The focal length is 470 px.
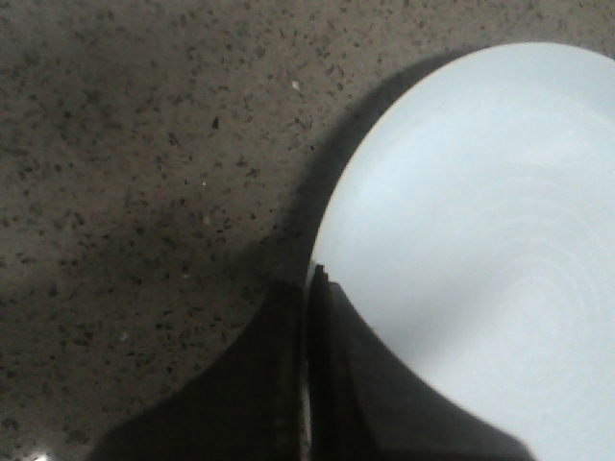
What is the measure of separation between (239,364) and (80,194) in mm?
74

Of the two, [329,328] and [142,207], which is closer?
[329,328]

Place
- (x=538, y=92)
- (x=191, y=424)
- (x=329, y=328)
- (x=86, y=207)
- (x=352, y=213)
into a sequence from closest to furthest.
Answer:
(x=191, y=424) < (x=329, y=328) < (x=86, y=207) < (x=352, y=213) < (x=538, y=92)

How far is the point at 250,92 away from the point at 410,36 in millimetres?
61

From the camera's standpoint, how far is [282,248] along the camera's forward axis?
0.141 meters

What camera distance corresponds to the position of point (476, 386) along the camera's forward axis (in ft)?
0.523

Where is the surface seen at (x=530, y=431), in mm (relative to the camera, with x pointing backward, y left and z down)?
(-165, -77, 77)

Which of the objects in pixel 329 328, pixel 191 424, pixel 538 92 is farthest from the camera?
pixel 538 92

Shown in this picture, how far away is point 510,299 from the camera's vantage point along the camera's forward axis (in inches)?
6.54

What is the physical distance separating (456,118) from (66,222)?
0.404ft

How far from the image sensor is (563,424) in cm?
16.9

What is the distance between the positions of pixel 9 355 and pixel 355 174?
104mm

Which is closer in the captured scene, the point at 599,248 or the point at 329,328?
the point at 329,328

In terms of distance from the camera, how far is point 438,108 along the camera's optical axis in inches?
6.13

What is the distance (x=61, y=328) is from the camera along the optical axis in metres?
0.121

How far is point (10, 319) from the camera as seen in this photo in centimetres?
11.8

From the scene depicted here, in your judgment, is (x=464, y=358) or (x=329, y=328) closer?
(x=329, y=328)

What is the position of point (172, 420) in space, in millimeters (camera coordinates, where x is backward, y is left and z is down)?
(-62, 18, 27)

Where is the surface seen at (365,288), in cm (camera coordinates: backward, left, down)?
(-14.8, -1.8, 2.5)

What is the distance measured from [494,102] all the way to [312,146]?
67 mm

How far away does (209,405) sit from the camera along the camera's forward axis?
0.066 metres

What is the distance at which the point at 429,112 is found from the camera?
0.507ft

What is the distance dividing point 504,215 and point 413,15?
0.251 feet
